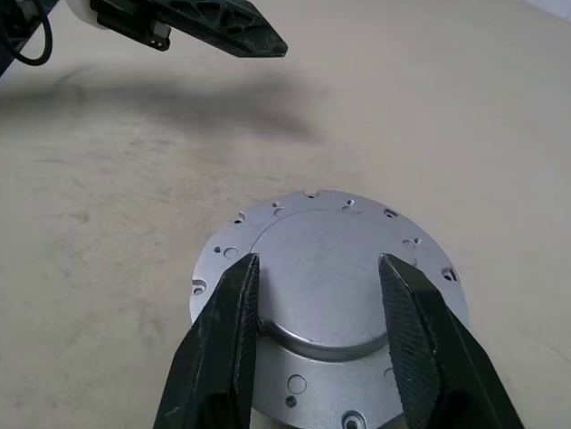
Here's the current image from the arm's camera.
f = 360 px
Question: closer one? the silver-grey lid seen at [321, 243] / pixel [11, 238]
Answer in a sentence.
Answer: The nearer to the camera, of the silver-grey lid seen at [321, 243] and pixel [11, 238], is the silver-grey lid seen at [321, 243].

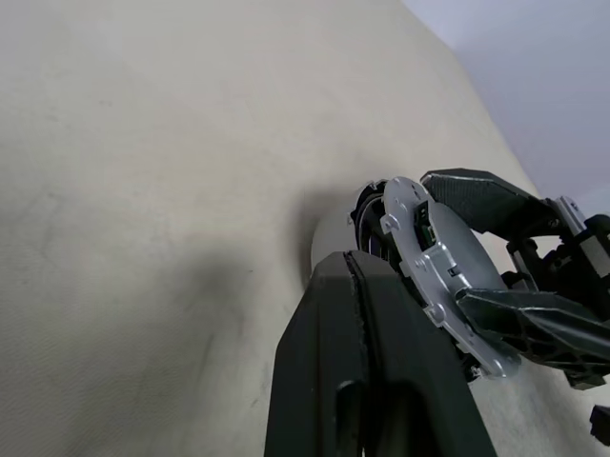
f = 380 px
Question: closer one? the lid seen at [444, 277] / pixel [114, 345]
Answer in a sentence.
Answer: The nearer to the camera, of the lid seen at [444, 277] and pixel [114, 345], is pixel [114, 345].

